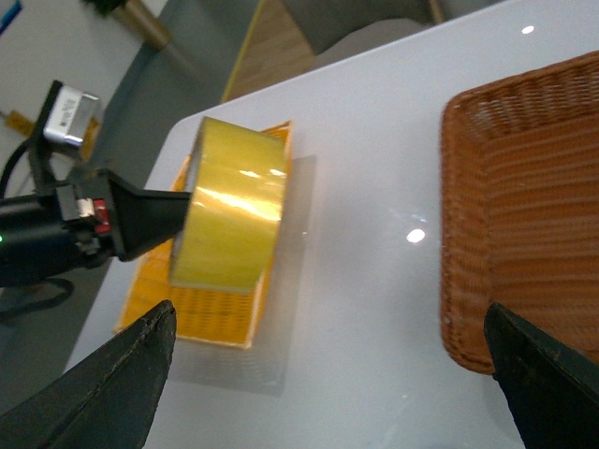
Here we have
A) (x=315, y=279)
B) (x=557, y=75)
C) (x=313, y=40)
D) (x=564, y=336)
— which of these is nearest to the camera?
(x=564, y=336)

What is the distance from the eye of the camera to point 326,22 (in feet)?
4.240

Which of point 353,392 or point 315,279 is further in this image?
point 315,279

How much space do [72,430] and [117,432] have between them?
0.015 meters

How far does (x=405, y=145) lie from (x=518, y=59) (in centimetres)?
20.0

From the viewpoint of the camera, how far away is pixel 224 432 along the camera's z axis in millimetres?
490

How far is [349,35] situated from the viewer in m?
1.313

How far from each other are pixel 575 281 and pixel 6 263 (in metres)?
0.472

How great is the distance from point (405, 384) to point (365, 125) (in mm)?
425

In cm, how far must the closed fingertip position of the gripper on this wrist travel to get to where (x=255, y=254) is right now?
11.9

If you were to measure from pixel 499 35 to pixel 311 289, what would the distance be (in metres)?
0.499

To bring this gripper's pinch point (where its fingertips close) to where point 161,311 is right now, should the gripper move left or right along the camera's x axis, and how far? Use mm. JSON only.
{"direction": "left", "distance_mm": 41}

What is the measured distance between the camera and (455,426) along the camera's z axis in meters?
0.361

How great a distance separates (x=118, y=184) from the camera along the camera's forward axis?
0.232 m

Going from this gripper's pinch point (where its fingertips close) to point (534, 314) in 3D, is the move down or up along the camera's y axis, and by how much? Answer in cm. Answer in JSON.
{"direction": "down", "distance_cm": 6.3}

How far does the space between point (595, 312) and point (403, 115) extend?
39.1cm

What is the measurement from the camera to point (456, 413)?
0.365 meters

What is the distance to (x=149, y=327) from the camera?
84 mm

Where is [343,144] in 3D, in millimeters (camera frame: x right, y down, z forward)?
(78, -147, 651)

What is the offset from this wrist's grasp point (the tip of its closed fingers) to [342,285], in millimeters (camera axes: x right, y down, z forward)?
(51, 56, 413)

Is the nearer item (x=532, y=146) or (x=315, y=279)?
(x=532, y=146)

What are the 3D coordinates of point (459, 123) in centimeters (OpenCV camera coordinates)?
(20.2, -13.4, 46.9)

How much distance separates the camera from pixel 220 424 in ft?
1.636

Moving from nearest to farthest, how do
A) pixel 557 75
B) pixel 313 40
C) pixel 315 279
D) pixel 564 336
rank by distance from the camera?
pixel 564 336, pixel 557 75, pixel 315 279, pixel 313 40

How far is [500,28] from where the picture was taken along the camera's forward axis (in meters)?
0.593

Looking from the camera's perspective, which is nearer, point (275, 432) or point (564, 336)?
point (564, 336)

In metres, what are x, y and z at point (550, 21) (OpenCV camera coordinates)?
(0.370, -0.305, 0.544)
